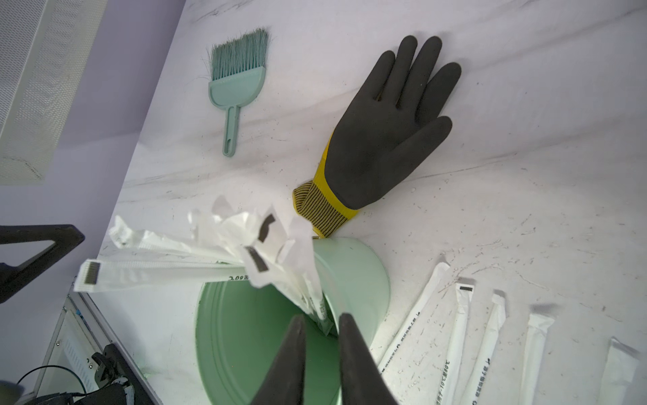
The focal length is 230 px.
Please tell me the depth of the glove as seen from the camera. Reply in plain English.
Around 25.2 cm.

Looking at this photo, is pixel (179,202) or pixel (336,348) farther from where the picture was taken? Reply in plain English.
Pixel (179,202) is further away.

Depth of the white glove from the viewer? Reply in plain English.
I can't tell, because I don't see any white glove.

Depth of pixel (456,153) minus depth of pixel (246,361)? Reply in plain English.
Pixel (456,153) is farther by 7.3 cm.

